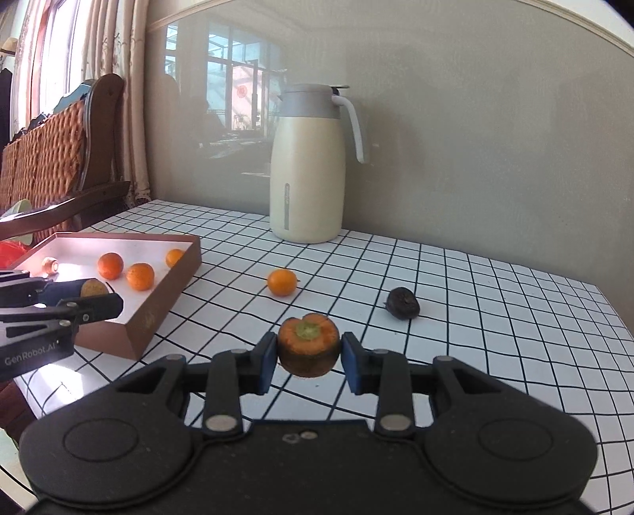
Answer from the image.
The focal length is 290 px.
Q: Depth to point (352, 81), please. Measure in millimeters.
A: 487mm
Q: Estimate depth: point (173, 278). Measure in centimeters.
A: 33.7cm
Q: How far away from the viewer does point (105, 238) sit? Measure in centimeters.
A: 41.8cm
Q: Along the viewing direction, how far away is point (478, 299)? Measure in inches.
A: 14.9in
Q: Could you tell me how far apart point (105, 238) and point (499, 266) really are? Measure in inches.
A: 28.1in
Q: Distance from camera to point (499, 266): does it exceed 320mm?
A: yes
